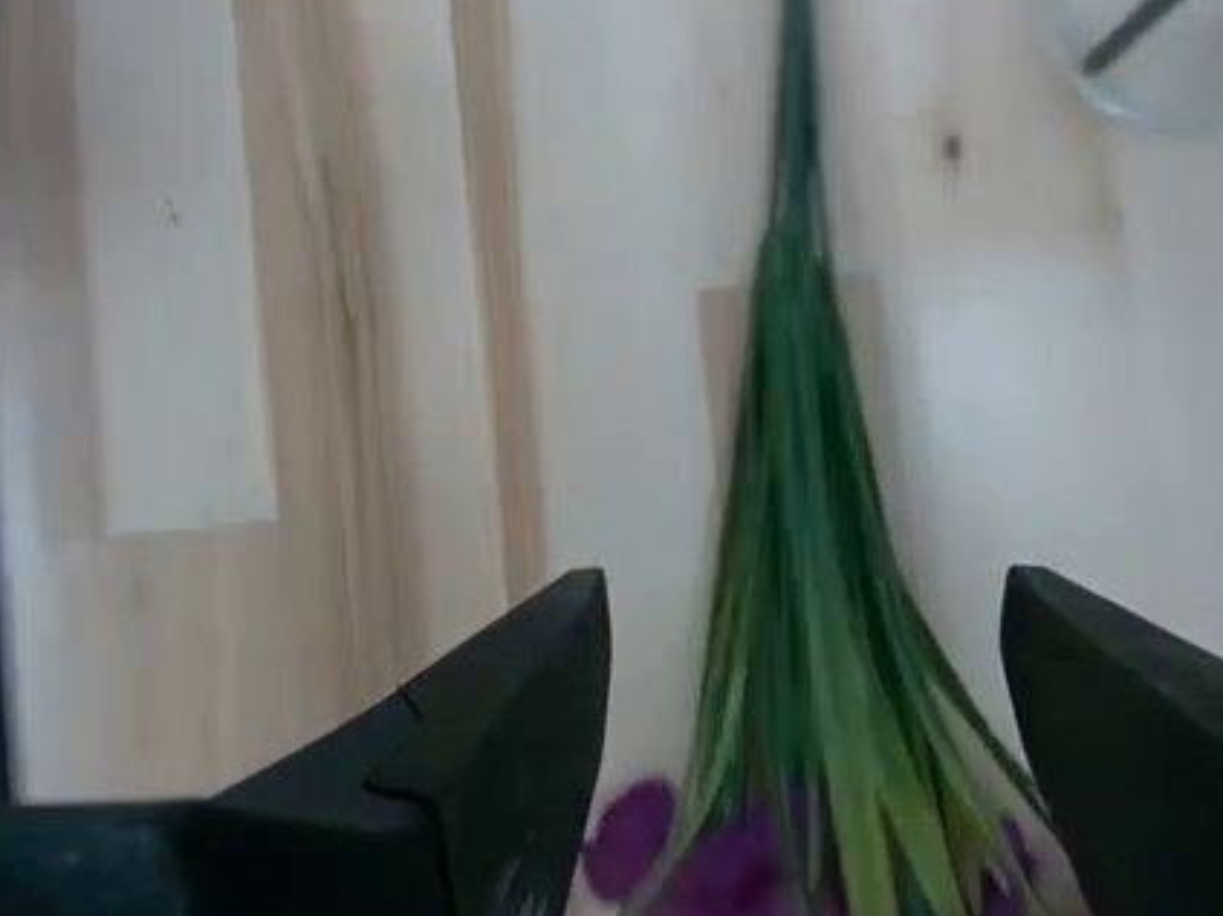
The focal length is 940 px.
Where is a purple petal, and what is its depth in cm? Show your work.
Pixel: (623, 853)
Edge pixels: (601, 896), (659, 779)
Apparent size = √((659 - 601)² + (896 - 779)²) = 131 px
True size ≈ 2.6 cm
Depth = focal length · true size / apparent size = 940 · 2.6 / 131 = 18.7 cm
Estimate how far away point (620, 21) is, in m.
0.197
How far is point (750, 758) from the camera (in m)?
0.189
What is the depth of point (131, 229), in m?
0.193
